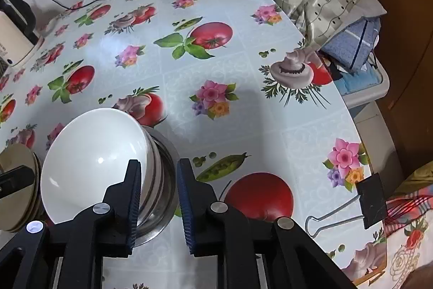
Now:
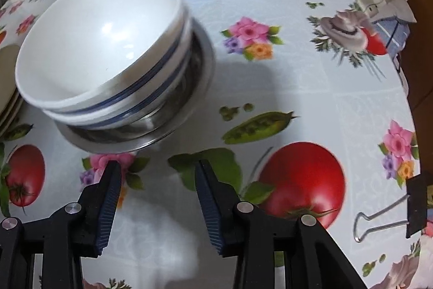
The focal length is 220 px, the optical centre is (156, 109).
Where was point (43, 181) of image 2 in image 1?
hidden
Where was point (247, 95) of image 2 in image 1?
[212, 146]
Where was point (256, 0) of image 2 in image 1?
[217, 61]
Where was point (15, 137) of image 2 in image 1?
hidden
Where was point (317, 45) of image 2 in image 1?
[267, 92]
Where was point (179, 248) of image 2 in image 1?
[177, 256]
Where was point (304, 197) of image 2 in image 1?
[258, 212]
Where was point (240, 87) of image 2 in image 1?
[205, 141]
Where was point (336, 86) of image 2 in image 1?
[282, 124]
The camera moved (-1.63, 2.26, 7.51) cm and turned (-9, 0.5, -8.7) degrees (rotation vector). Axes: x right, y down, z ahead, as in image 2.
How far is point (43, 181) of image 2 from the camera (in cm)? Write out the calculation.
Same point in image 1: hidden, so can't triangulate
Estimated depth ≈ 17.7 cm
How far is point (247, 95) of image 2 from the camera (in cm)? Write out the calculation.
Same point in image 1: (212, 146)
Lens distortion: too large to triangulate
Estimated depth ≈ 15.7 cm
